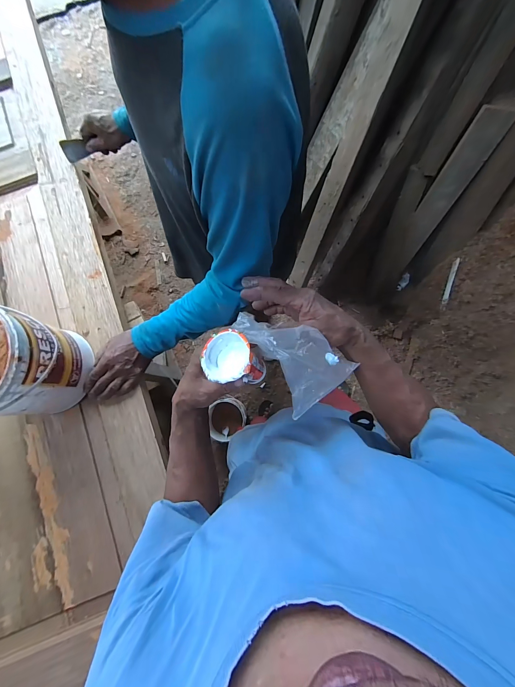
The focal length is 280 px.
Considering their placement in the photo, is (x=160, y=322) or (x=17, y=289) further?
(x=17, y=289)

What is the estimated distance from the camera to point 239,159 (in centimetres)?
26.7

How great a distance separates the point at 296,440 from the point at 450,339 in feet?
4.459

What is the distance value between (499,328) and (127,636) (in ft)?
5.538

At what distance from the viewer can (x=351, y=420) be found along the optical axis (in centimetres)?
53.2

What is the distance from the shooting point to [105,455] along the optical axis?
1.873 ft

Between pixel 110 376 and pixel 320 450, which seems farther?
pixel 110 376

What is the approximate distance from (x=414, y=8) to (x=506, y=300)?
111.9cm

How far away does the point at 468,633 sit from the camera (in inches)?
6.33

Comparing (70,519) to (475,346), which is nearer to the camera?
(70,519)

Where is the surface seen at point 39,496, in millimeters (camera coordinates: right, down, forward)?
(-432, 302, 554)

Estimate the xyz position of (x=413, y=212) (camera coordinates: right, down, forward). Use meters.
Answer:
(0.638, -0.538, 1.147)

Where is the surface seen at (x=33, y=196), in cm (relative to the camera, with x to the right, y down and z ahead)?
(-56.2, -36.7, 70.1)

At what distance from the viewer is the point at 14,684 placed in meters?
0.498

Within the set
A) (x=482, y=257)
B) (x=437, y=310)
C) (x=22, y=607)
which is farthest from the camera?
(x=437, y=310)

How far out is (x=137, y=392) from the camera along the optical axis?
0.588 m

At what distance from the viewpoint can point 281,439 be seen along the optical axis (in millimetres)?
451

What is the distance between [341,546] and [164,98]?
44.4 centimetres

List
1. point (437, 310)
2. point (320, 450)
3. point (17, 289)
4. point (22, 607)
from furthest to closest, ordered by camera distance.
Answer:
point (437, 310) → point (17, 289) → point (22, 607) → point (320, 450)

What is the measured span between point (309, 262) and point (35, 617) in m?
1.354

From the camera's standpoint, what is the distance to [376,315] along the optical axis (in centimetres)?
151.9

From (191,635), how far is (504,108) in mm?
1354

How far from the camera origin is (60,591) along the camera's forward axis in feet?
1.713
